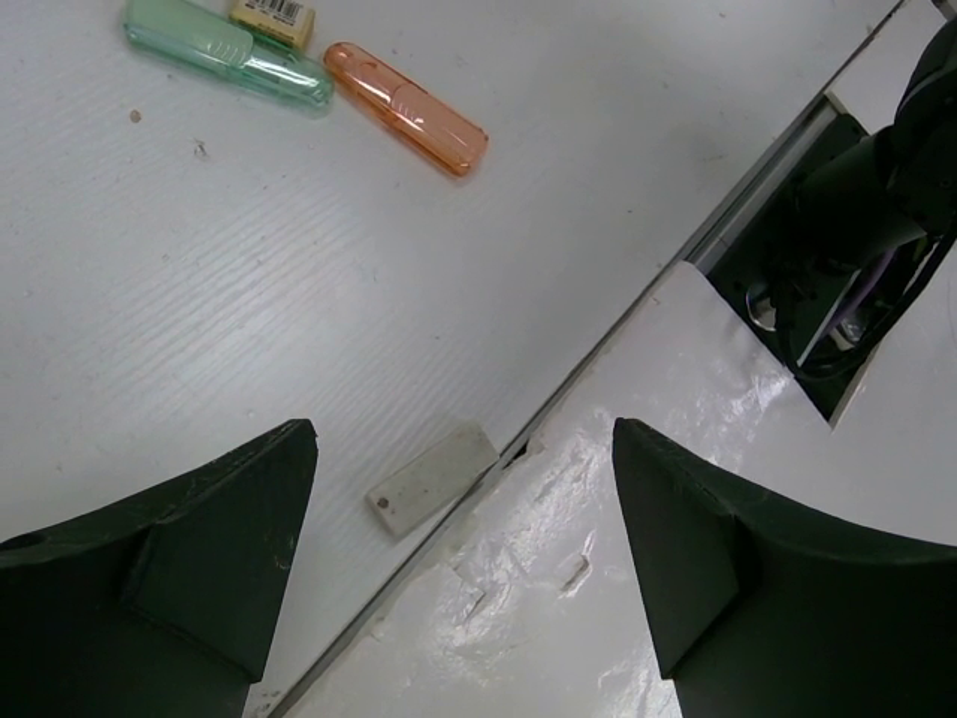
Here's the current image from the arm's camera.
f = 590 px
Prompt: Must the green highlighter at x=223, y=54 go left or right to be in the horizontal centre of the picture?
Response: Right.

Prompt: Considering only the image's vertical axis, to reach the small white tag at x=431, y=477, which way does the green highlighter at x=223, y=54 need to move?
Response: Down.

Prompt: Moving the small white tag at x=431, y=477 horizontally to reach the green highlighter at x=223, y=54: right or left?
Response: Left.

Prompt: Does a forward translation of 0.6 inches carry the gripper's fingertips past the point level with the small white tag at x=431, y=477? Return a boolean.
Response: False

